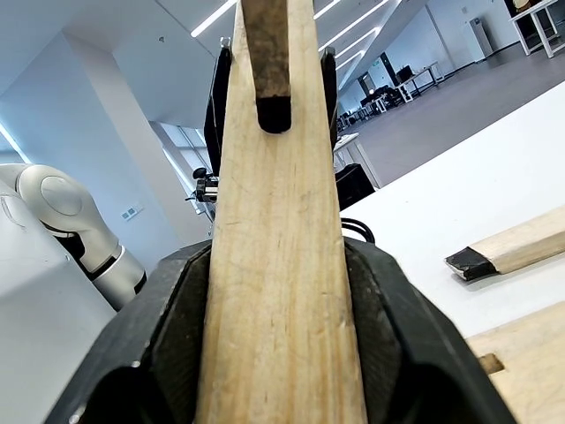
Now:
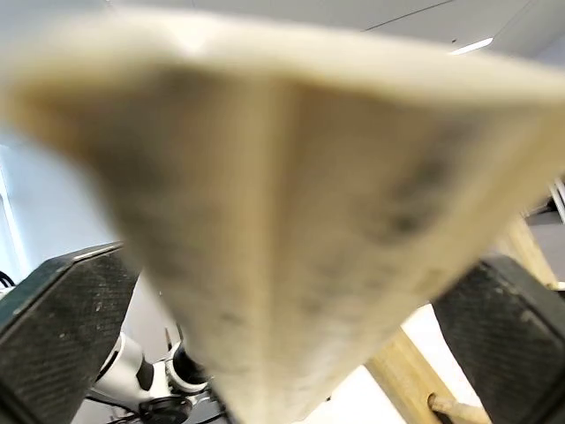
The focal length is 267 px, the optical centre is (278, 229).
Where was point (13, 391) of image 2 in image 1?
on the gripper
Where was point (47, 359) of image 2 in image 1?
on the gripper
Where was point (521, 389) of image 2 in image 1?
on the gripper
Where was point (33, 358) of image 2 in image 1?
on the gripper
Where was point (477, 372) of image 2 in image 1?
on the gripper
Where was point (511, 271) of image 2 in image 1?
moved
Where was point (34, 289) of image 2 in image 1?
on the gripper
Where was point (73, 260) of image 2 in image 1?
on the gripper
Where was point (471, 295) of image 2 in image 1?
on the gripper
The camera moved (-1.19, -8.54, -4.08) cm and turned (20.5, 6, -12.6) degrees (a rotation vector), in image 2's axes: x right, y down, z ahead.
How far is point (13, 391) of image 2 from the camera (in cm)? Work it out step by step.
Same point in image 1: it moves with the camera, so can't triangulate
Depth by eye ≈ 5.4 cm
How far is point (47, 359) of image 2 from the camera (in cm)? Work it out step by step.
Same point in image 1: it moves with the camera, so can't triangulate
Depth by eye ≈ 6.0 cm
